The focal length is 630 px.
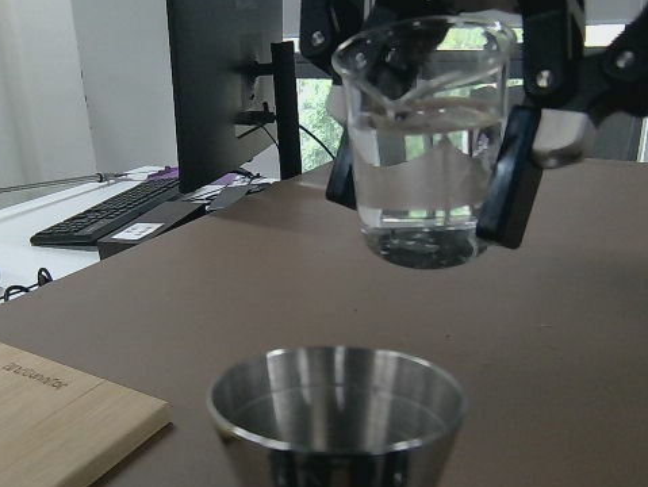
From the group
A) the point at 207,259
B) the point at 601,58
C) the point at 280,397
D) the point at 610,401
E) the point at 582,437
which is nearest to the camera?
the point at 601,58

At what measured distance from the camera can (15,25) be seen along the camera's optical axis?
227.4 cm

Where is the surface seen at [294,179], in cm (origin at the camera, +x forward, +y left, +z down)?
(114.5, 5.4, -11.6)

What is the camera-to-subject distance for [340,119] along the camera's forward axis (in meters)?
0.20

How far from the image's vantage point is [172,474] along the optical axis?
39.3 cm

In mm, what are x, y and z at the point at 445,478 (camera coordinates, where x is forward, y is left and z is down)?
(387, -75, 145)

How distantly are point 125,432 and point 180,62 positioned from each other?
0.61m

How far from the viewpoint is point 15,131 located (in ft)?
8.03

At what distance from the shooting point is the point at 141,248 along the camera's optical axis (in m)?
0.81

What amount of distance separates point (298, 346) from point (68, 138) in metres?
2.08

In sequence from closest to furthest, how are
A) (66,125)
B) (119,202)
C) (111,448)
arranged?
1. (111,448)
2. (119,202)
3. (66,125)

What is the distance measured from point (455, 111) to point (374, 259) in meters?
0.58

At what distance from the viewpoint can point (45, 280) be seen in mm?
774

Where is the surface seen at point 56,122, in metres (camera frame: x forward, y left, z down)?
(2.335, 1.010, -0.458)

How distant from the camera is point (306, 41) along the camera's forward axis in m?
0.21

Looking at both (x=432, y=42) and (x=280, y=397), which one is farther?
(x=280, y=397)

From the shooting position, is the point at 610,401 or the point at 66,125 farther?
the point at 66,125

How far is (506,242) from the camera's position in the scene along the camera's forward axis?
6.95 inches

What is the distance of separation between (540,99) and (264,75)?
1.06m

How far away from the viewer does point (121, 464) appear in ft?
1.32

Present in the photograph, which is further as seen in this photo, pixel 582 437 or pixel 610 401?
pixel 610 401

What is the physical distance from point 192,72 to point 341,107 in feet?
2.55

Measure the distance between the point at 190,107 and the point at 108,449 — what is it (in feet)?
2.06
